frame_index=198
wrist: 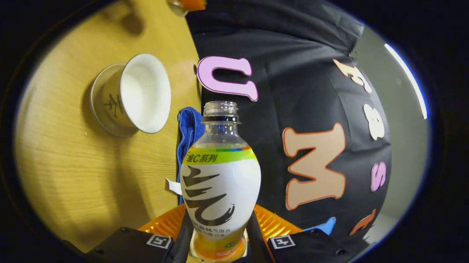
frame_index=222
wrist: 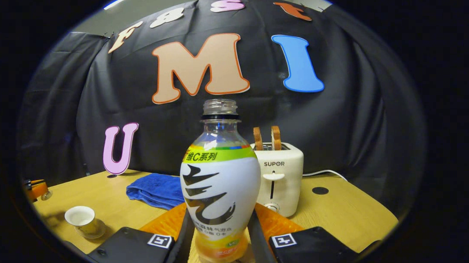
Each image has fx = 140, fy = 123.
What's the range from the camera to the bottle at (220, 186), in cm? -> 7.3
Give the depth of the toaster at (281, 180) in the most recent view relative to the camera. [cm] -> 23.3
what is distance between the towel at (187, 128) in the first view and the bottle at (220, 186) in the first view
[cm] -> 33.0
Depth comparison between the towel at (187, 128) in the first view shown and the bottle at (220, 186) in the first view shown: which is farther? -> towel
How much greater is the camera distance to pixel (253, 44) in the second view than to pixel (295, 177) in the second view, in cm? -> 23.3
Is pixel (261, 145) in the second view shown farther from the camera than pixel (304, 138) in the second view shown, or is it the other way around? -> pixel (304, 138) in the second view shown
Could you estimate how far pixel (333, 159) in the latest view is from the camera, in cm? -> 45.8
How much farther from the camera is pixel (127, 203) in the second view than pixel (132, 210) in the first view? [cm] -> 14.8
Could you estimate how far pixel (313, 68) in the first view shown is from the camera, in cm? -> 71.7
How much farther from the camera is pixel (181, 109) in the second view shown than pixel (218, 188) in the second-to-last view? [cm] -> 45.0
